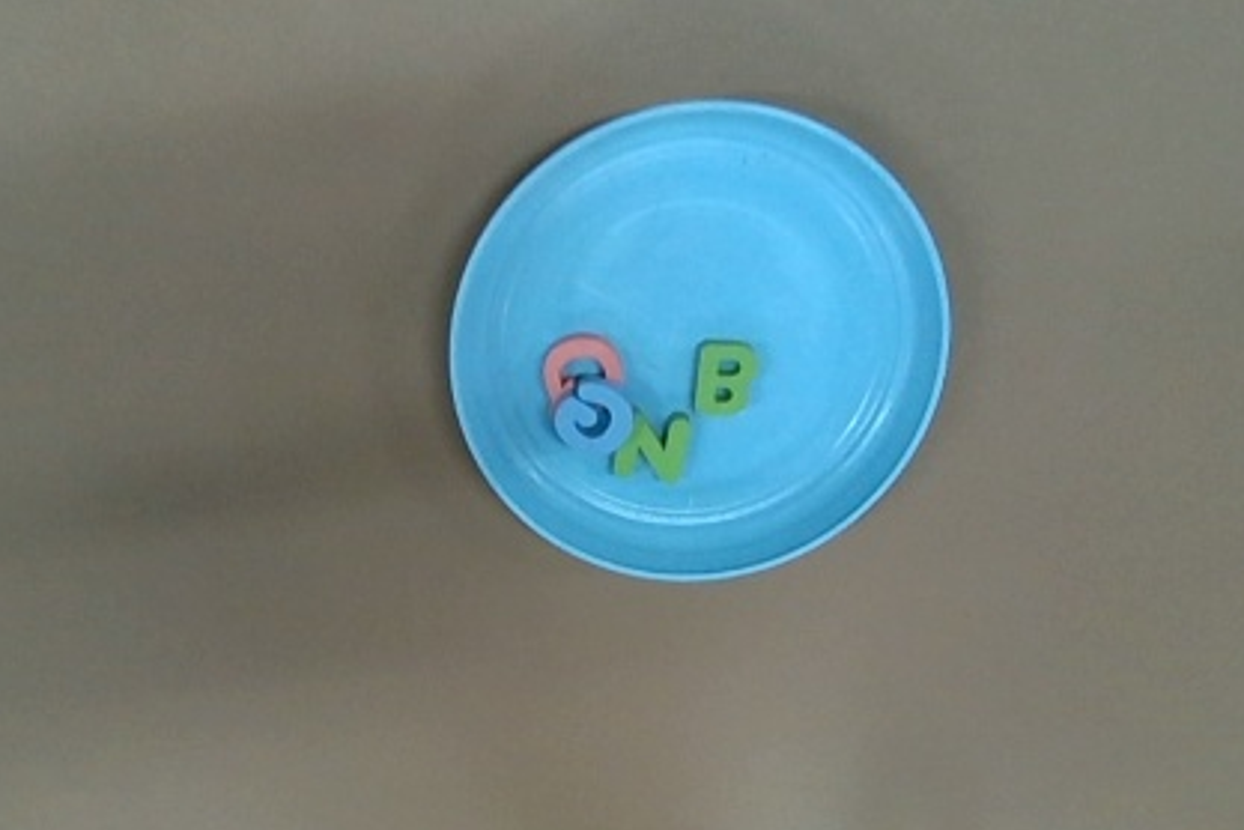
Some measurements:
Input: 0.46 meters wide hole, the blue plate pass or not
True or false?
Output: true
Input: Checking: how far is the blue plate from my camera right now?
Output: 0.453 meters
